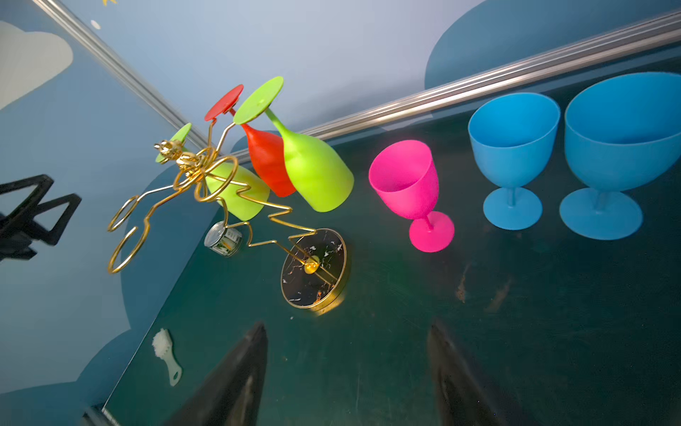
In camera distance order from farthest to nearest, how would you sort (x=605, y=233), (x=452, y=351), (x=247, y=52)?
(x=247, y=52)
(x=605, y=233)
(x=452, y=351)

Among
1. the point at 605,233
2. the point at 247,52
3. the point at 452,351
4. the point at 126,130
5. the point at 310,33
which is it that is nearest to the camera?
the point at 452,351

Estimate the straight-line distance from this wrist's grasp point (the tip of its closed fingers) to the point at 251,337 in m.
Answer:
0.033

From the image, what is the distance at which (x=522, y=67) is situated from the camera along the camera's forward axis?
422mm

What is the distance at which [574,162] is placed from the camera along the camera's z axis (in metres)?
0.254

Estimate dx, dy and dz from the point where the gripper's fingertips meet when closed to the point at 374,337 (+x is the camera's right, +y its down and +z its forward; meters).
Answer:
(0.049, 0.153, 0.270)

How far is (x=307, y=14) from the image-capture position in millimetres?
483

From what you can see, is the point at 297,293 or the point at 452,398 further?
the point at 297,293

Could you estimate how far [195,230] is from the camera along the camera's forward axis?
0.846m

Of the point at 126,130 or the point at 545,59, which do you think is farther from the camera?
the point at 126,130

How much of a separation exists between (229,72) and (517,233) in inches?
28.29

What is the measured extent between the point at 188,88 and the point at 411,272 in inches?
30.59

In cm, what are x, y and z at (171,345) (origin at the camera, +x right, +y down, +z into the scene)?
(-41.3, 34.1, 57.8)

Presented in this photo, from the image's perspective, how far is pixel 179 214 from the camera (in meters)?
0.810

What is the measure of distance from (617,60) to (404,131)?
0.365m

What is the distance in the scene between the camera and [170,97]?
0.767 meters

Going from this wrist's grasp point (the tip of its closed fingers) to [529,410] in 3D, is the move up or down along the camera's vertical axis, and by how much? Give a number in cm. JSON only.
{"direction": "down", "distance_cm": 16.1}

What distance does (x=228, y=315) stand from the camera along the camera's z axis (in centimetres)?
54.7

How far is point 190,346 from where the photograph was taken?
1.799 feet

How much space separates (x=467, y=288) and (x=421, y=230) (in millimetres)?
112

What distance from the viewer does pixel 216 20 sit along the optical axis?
538 millimetres

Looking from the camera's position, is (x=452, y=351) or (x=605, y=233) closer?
(x=452, y=351)

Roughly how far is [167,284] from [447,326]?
0.835 metres

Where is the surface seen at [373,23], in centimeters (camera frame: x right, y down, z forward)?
(5.9, -31.2, 46.7)

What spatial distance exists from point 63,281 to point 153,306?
0.705 ft

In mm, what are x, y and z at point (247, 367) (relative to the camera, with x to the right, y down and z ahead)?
(-31, 52, 77)

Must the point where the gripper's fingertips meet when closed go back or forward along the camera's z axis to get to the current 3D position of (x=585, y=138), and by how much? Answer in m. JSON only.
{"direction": "forward", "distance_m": 0.131}
